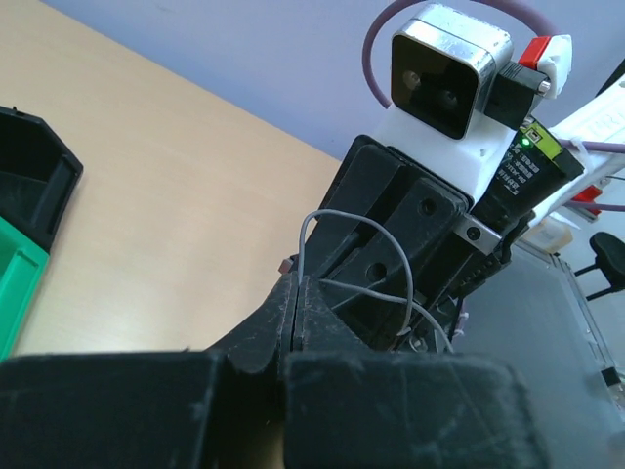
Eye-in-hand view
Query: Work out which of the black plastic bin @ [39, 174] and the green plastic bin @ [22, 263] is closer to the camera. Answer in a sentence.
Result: The green plastic bin is closer to the camera.
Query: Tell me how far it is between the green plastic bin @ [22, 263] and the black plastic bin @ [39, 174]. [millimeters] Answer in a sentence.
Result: It's about 138mm.
